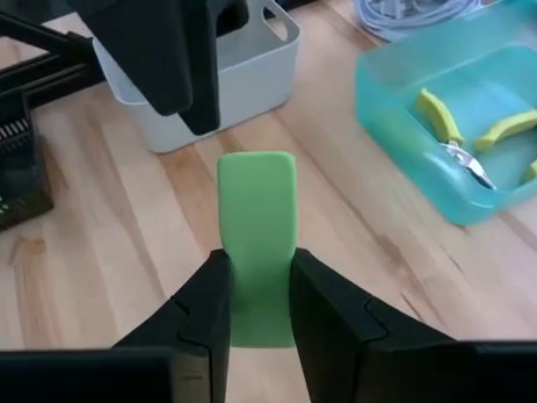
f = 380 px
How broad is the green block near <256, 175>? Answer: about 1.9 centimetres
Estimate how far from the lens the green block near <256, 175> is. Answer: about 10.0 centimetres
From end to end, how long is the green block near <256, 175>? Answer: about 5.4 centimetres
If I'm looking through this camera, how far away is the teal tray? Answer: about 43.6 centimetres
